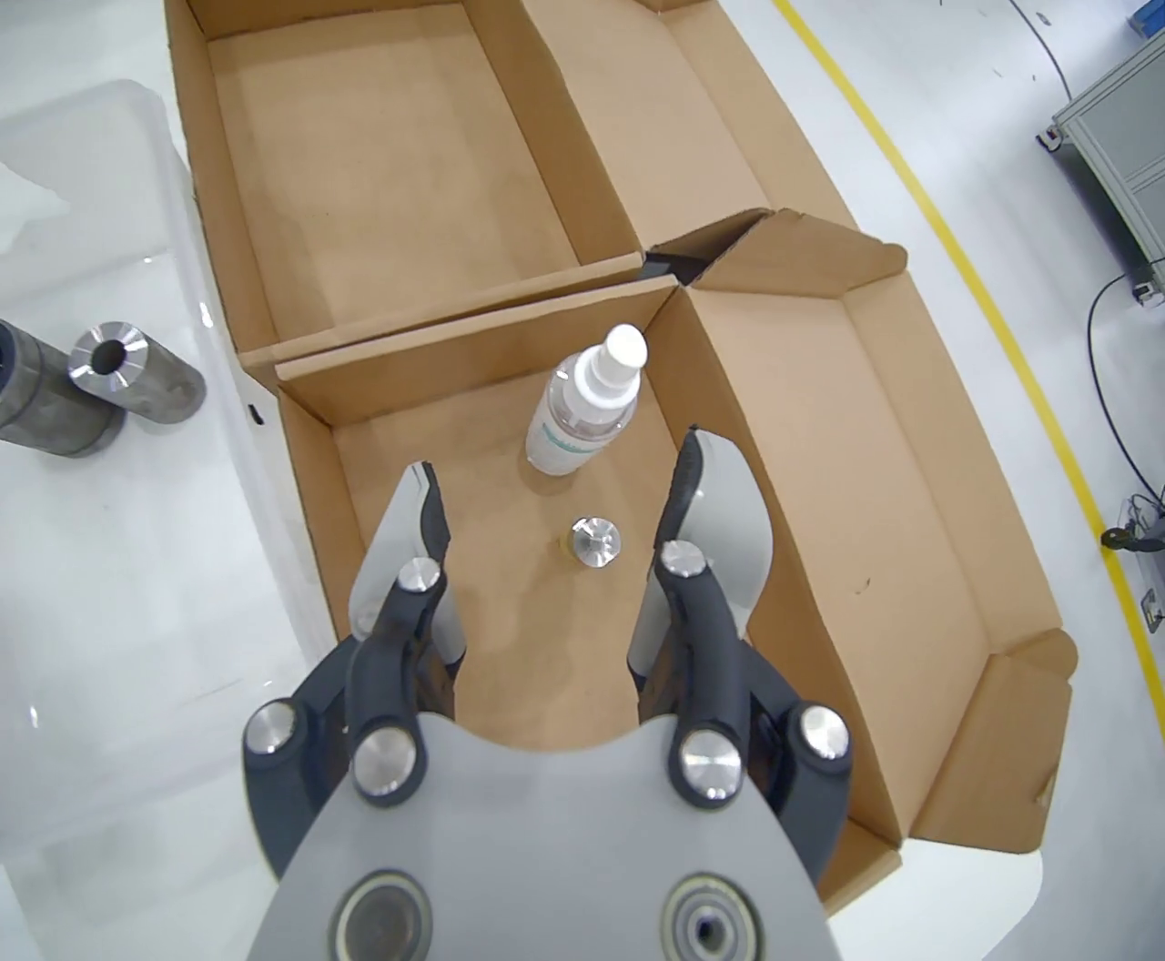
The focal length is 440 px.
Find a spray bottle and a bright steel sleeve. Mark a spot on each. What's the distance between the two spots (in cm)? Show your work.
Spray bottle: pixel (586, 413), depth: about 17.4 cm
Bright steel sleeve: pixel (136, 374), depth: about 20.0 cm
Offset across the image: about 21.5 cm
Depth offset = 20.0 - 17.4 = 2.6 cm
Distance = sqrt(offset across the image^2 + depth offset^2) = sqrt(21.5^2 + 2.6^2) = 21.7 cm
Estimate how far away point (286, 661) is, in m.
0.233
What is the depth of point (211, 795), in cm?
21.3
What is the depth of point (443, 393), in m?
0.267
